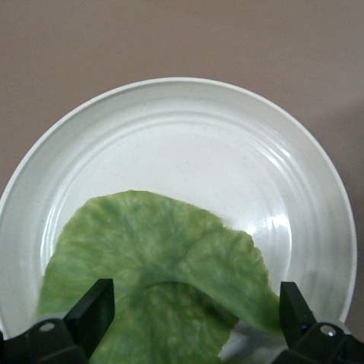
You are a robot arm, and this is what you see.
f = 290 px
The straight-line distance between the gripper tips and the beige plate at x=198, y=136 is 10 cm.
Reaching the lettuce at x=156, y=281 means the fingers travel 2 cm to the left, 1 cm up and 0 cm forward.
